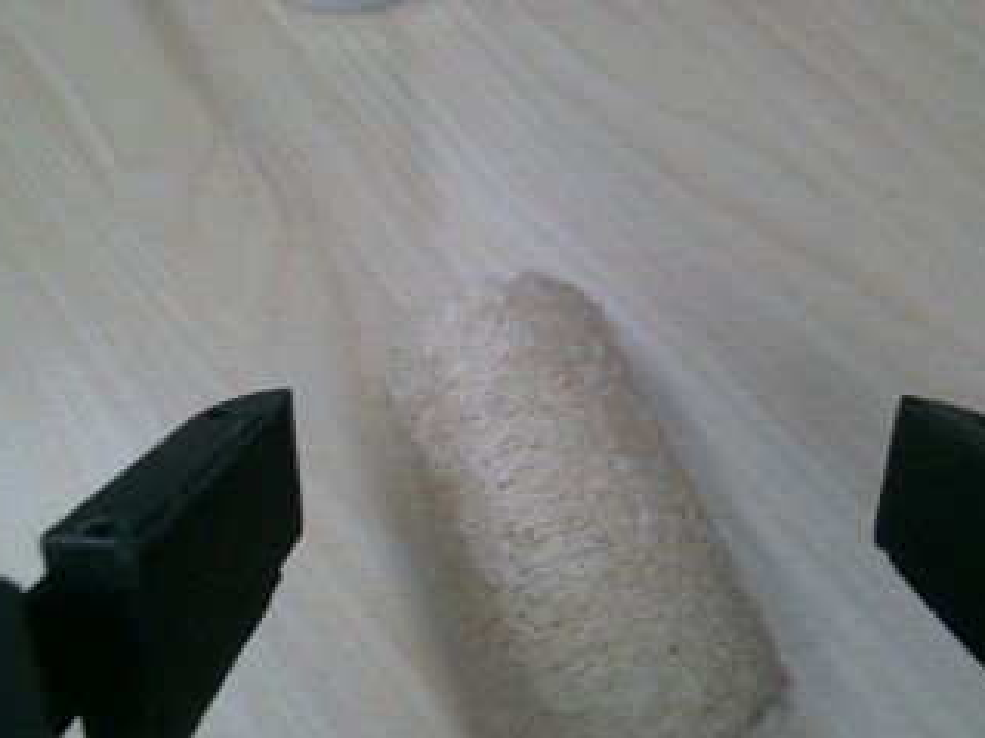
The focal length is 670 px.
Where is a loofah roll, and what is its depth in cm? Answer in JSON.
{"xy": [609, 631], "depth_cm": 9.5}
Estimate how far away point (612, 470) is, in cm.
10.6
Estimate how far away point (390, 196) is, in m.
0.180
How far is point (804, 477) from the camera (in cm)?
15.4
